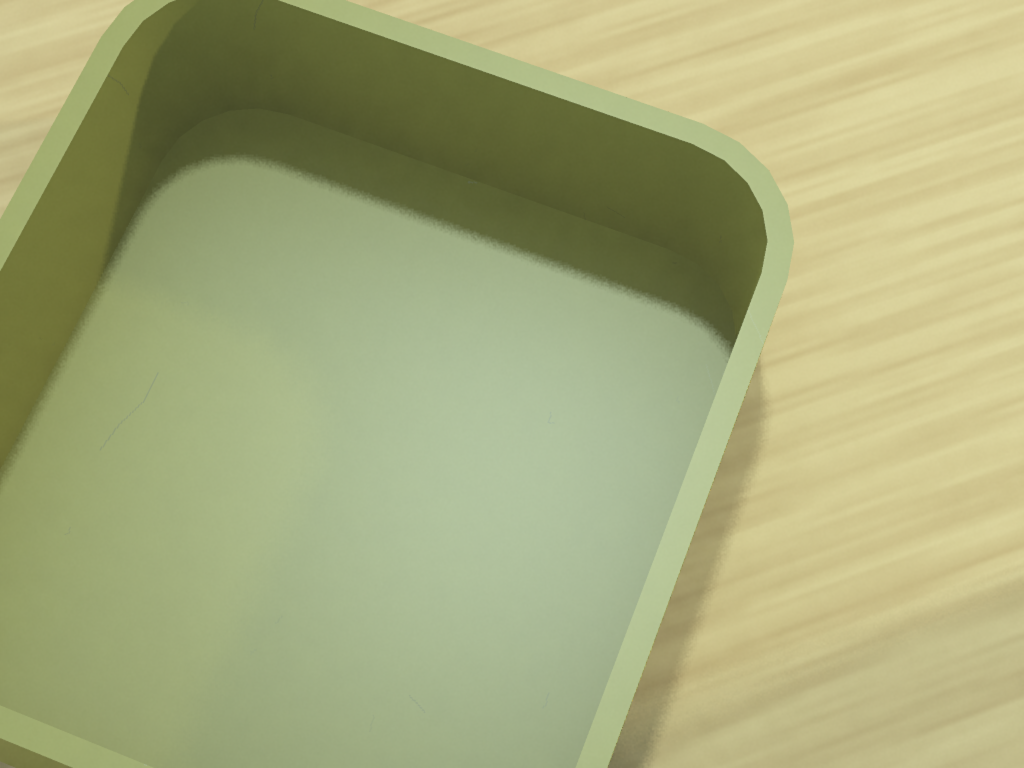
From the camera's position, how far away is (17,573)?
1.307 feet

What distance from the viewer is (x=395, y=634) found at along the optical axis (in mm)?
395

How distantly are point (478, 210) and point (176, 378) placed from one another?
0.080 meters

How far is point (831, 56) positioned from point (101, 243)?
181mm

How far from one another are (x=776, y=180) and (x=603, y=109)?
0.070 meters

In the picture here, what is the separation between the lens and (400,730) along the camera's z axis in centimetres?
38.7

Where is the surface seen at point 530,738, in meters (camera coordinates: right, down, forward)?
(0.004, 0.074, 0.387)

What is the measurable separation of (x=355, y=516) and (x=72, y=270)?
0.083 meters

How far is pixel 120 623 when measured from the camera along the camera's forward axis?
1.295ft

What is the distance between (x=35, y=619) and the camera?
39.5 cm

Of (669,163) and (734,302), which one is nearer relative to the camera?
(669,163)

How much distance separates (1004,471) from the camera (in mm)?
413

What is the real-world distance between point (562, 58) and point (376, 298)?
7.9 centimetres

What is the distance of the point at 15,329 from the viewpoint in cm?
38.8

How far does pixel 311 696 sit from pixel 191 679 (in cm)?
2.6

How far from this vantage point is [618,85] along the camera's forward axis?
1.472 feet

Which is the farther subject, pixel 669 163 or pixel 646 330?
pixel 646 330

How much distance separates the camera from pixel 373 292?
424mm

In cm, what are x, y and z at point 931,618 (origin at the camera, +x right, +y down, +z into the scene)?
(9.1, 5.1, 40.1)

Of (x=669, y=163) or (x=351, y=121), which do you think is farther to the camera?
(x=351, y=121)

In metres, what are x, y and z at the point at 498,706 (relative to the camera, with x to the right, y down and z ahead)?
(-0.003, 0.068, 0.389)
